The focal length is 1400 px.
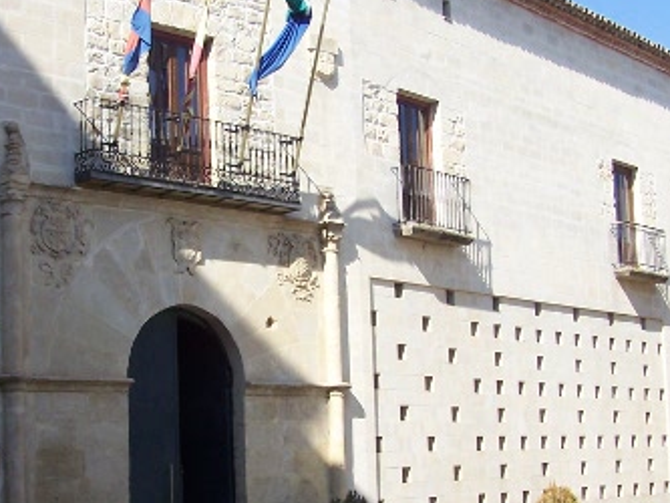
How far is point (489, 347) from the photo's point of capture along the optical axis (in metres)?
21.9

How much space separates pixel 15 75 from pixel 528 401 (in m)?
10.8

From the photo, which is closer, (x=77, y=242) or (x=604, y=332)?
(x=77, y=242)

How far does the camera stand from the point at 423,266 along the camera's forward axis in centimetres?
2065

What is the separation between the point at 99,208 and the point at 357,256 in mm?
4594

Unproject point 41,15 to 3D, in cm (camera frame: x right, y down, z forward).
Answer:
(-333, -268, 1576)

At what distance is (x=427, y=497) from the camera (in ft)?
65.7

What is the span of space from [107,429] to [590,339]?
11464 mm

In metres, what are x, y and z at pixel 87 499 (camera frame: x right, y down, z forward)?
(-2.72, 2.74, 15.16)

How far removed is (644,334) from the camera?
26.2 metres

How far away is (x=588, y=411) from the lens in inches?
955

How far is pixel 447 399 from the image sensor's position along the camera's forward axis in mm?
20730

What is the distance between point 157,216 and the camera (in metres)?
16.5

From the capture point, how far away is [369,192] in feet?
65.0

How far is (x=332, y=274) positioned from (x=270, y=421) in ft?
7.40

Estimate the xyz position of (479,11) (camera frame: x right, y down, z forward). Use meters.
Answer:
(2.33, -3.90, 23.17)

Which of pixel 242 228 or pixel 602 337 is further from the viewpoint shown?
pixel 602 337

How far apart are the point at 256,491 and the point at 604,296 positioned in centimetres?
1009

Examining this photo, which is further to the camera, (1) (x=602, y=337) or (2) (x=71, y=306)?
(1) (x=602, y=337)

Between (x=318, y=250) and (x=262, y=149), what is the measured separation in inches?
64.5

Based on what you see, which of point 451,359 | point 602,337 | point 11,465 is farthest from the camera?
point 602,337

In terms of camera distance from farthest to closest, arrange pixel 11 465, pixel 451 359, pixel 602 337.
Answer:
1. pixel 602 337
2. pixel 451 359
3. pixel 11 465

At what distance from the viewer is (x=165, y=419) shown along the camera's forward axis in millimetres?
16727
